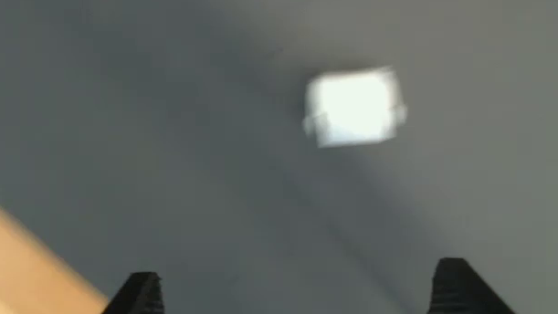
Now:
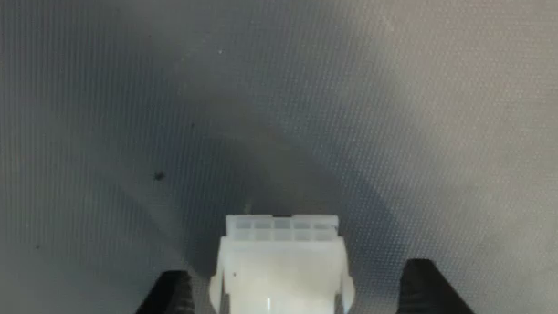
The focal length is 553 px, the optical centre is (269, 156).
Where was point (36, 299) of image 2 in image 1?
[214, 134]
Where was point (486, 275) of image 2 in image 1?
[489, 102]
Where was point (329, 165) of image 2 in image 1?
[383, 32]
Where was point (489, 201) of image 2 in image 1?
[484, 48]
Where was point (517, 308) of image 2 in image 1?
[514, 126]
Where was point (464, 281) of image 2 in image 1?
[476, 108]
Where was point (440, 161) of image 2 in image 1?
[450, 23]
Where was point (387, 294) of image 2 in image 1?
[427, 120]
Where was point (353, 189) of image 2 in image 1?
[399, 47]
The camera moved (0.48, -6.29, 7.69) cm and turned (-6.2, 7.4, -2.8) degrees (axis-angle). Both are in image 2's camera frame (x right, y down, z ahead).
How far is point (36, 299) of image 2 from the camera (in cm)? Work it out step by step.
Match in image 1: (214, 134)
Lens distortion: small
Corrected for the turn = (214, 134) rotated by (6.2, -7.4, 2.8) degrees = (142, 68)
Shift in y = 68 - 299 = -231 px
Pixels from centre = 68 - 156 = -88 px
Depth = (focal length × move down - pixels from centre × move ahead) / shift = (553 × (-6.29) - (-88) × 7.69) / (-231) = (-3478.37 - (-676.72)) / (-231) = -2801.65 / (-231) = 12.1 cm
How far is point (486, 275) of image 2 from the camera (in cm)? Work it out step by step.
Match in image 1: (489, 102)
Lens distortion: small
Corrected for the turn = (489, 102) rotated by (6.2, -7.4, 2.8) degrees = (416, 53)
Shift in y = 53 - 275 = -222 px
Pixels from centre = 53 - 156 = -103 px
Depth = (focal length × move down - pixels from centre × move ahead) / shift = (553 × (-6.29) - (-103) × 7.69) / (-222) = (-3478.37 - (-792.07)) / (-222) = -2686.3 / (-222) = 12.1 cm
